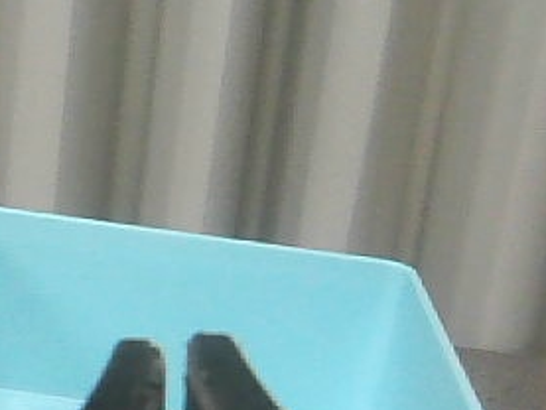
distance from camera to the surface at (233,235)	69 cm
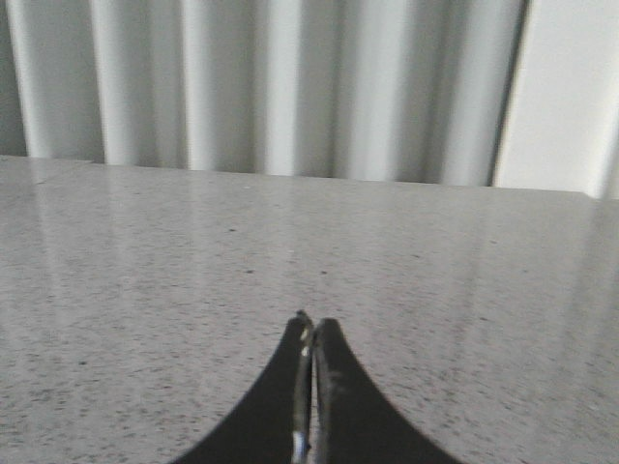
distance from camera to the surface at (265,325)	31 cm
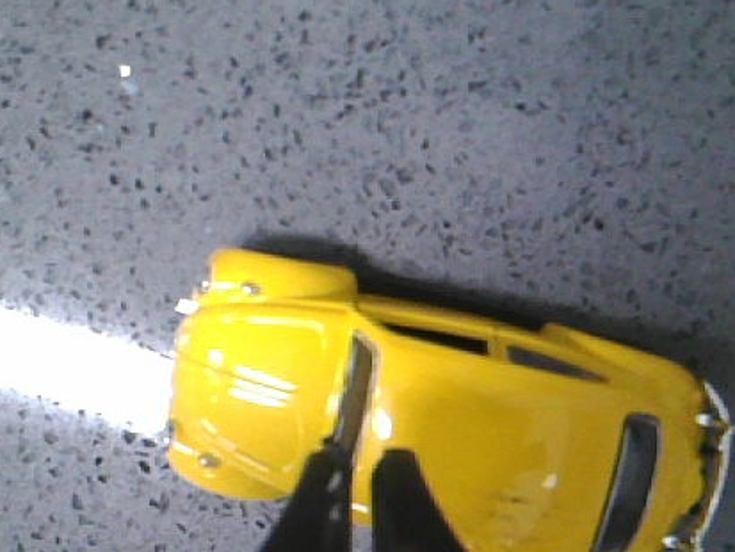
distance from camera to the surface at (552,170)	18 cm
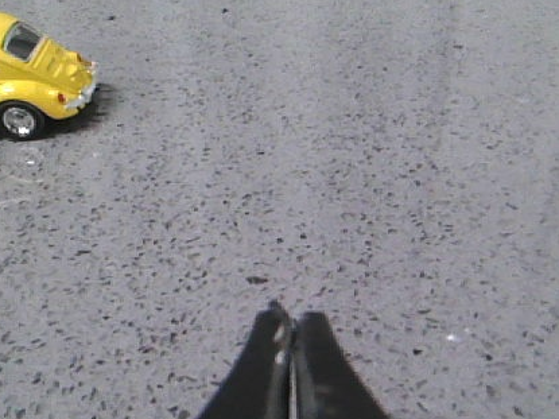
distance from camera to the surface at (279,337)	10 cm
